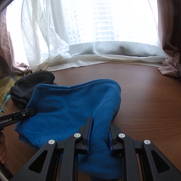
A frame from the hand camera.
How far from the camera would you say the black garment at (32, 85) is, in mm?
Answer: 342 mm
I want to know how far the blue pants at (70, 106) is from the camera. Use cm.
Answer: 17 cm
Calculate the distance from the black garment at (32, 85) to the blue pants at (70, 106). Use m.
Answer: 0.30 m
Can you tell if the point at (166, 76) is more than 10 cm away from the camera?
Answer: Yes
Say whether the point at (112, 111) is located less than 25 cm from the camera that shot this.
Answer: Yes
